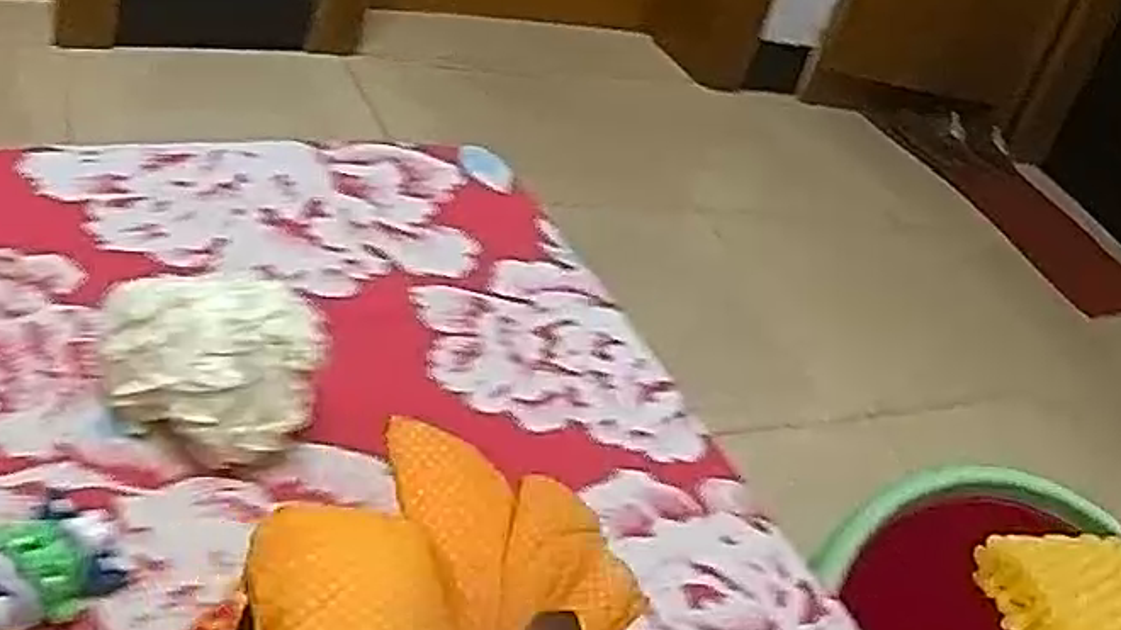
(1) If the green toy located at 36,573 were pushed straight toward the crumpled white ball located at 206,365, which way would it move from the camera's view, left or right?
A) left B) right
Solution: B) right
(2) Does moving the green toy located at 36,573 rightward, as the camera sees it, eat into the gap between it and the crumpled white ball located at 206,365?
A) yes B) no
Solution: A) yes
